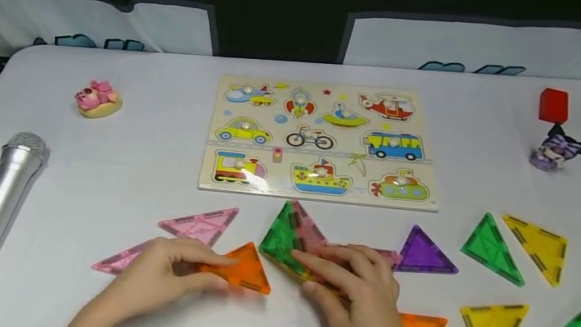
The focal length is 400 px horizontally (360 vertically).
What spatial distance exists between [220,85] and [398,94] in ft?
0.870

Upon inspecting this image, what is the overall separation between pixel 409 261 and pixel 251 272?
186mm

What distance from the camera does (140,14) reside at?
1.859 feet

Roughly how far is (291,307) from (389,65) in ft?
1.494

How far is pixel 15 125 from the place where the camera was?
1.680 ft

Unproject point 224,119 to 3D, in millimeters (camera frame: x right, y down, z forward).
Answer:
(-92, -70, 553)

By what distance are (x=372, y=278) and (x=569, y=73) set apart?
52.8 centimetres

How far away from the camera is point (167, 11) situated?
1.876ft

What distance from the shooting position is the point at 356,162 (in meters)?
0.537

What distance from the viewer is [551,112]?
63.0 cm

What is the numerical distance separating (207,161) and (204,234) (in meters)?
0.112

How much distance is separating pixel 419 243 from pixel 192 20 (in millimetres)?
458

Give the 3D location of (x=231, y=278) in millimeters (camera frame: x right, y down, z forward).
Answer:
(-56, 124, 376)

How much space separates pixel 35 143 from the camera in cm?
45.8

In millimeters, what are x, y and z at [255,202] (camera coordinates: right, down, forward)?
(-45, 55, 505)

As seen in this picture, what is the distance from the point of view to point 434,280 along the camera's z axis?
0.456 meters

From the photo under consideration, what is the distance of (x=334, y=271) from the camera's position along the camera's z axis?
1.228 feet

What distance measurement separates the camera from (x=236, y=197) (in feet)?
1.652
